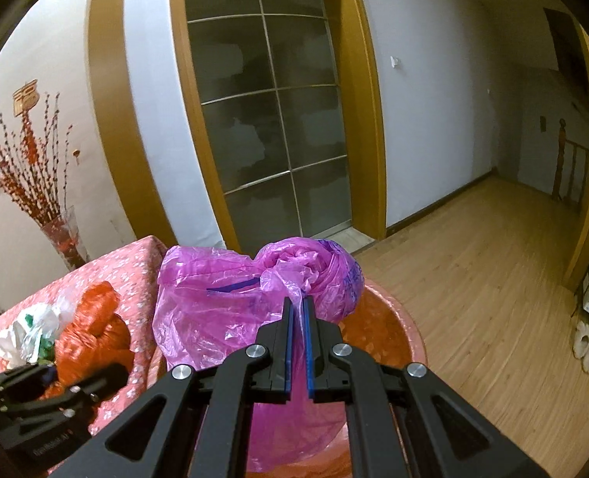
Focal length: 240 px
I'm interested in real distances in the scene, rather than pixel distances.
est. distance pixel <422, 160> to pixel <468, 229>	0.64 m
direct distance pixel <459, 291>–pixel <188, 349>	1.31 m
pixel <468, 229> z distance from camera	1.46 m
camera-to-pixel <424, 78> distance	1.16 m
depth margin pixel <401, 121> over pixel <188, 349>	1.12 m
distance camera to pixel <455, 258>	1.24 m
